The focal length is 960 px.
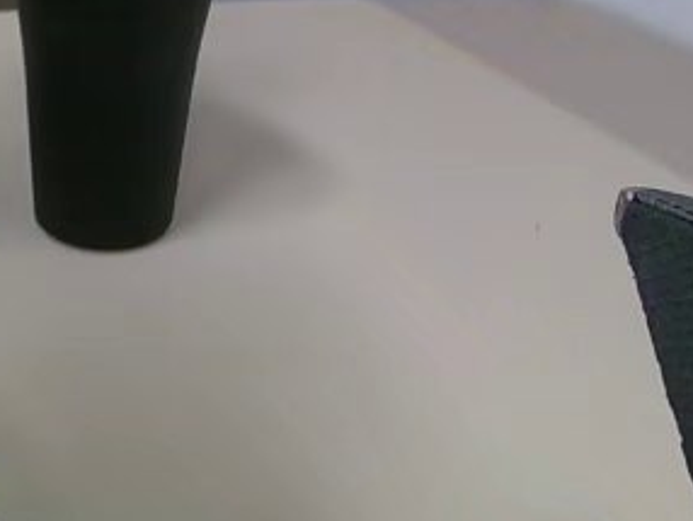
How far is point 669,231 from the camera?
9.8 centimetres

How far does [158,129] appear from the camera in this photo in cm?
38.0

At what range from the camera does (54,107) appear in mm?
359

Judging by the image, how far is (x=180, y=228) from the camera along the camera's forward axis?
404 millimetres

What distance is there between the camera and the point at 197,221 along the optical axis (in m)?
0.412

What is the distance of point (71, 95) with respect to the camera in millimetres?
354

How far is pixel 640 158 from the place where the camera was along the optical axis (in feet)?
1.821

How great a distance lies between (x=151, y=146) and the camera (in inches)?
14.97
